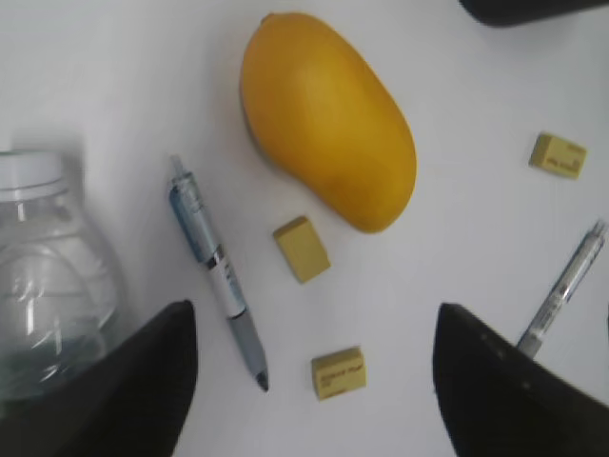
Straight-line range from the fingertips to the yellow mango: 11.6 cm.
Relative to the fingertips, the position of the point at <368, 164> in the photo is higher.
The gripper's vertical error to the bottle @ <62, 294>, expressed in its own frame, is 3.0 cm down.
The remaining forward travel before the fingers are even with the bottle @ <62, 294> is 6.9 cm.
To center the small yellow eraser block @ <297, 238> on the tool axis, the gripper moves 0.7 cm left and 3.5 cm down.
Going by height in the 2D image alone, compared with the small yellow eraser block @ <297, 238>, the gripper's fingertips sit lower.
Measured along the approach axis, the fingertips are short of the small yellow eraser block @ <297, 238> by 13.8 cm.
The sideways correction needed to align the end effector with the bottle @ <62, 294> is 10.3 cm left.
